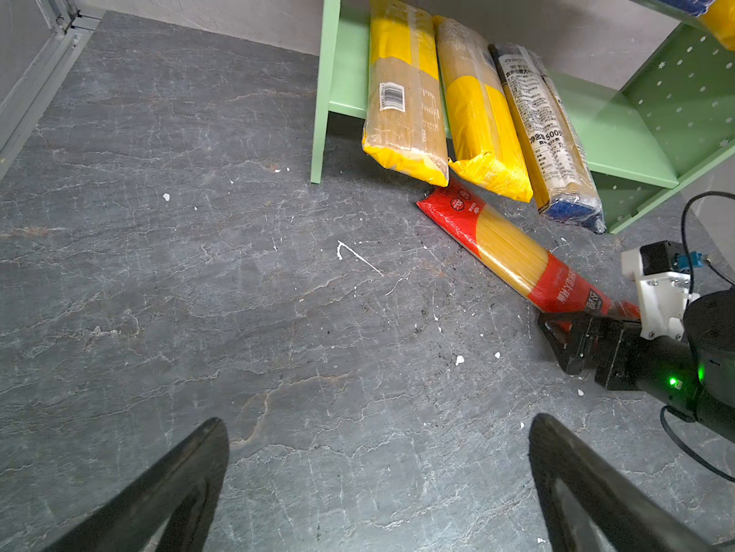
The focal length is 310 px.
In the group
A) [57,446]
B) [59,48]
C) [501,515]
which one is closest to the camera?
[57,446]

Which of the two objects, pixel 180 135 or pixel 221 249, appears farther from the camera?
pixel 180 135

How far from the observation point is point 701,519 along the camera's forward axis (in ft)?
1.109

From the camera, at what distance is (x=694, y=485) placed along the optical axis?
0.354 meters

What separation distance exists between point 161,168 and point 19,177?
127mm

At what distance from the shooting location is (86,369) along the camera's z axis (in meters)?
0.277

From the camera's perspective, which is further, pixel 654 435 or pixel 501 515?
pixel 654 435

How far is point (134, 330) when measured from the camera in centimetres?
29.7

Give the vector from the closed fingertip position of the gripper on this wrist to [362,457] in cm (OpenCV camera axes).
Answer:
(-0.7, 10.9, 19.7)

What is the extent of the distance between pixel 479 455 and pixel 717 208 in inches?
30.12

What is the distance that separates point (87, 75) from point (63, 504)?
1.514 ft

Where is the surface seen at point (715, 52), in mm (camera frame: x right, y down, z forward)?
(460, -275, 373)

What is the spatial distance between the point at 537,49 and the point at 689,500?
0.707 metres

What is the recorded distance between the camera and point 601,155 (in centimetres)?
38.4

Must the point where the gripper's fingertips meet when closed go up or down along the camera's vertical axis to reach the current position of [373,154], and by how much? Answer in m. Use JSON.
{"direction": "up", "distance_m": 0.146}

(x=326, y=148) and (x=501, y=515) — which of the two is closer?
(x=501, y=515)

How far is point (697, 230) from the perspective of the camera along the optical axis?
1.932ft

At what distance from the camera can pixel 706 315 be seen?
0.715 feet

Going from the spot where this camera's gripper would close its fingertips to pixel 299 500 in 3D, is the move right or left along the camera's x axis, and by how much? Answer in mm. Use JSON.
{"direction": "left", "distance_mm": 60}

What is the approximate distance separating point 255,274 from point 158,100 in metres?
0.282

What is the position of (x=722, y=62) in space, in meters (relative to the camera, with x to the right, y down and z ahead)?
(0.459, -0.257, 0.366)

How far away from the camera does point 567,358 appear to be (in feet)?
1.082

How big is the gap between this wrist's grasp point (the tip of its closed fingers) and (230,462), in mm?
233

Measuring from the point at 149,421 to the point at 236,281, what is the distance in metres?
0.134

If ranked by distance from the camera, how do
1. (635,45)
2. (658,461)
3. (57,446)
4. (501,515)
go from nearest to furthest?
(57,446) < (501,515) < (658,461) < (635,45)

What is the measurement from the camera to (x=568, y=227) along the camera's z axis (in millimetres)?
499

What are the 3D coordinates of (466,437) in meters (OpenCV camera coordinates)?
(0.103, 0.154, 0.320)
